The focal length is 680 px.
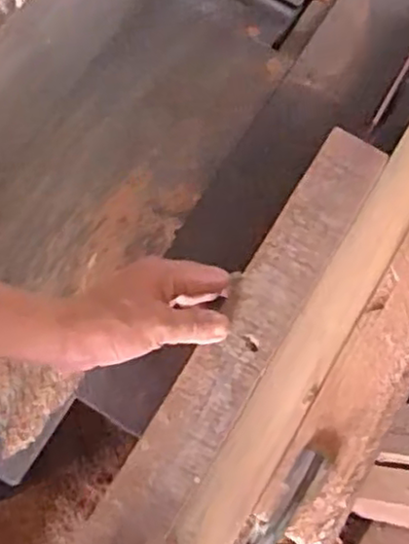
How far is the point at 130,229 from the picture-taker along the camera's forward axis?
620mm

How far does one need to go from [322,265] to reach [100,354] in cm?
19.2

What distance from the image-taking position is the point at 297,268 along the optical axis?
1.809ft

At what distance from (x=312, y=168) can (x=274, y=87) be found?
0.383ft

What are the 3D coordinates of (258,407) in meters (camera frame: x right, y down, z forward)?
(0.044, 0.108, 0.547)

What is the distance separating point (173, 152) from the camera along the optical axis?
0.64 meters

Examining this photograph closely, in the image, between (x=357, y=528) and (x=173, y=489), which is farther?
(x=357, y=528)

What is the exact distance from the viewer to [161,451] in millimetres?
512

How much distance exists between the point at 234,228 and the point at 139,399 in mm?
171

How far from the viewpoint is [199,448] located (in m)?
0.51

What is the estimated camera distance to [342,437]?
1.704 ft

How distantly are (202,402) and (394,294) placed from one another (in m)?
0.18

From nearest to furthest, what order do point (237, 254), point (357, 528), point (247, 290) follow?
point (247, 290), point (237, 254), point (357, 528)

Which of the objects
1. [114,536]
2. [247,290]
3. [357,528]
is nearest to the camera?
[114,536]

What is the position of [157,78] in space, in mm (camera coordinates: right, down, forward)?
(-45, -188, 657)

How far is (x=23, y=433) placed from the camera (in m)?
0.56

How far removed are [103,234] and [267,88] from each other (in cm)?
21.0

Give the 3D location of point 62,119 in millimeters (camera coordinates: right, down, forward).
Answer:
(-133, -144, 647)

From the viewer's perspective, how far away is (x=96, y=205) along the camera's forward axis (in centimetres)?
62.6

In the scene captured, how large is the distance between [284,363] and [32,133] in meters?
0.32

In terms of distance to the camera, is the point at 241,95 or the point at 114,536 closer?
the point at 114,536

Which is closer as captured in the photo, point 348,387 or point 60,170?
point 348,387

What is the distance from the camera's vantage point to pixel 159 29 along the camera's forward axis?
2.211 ft
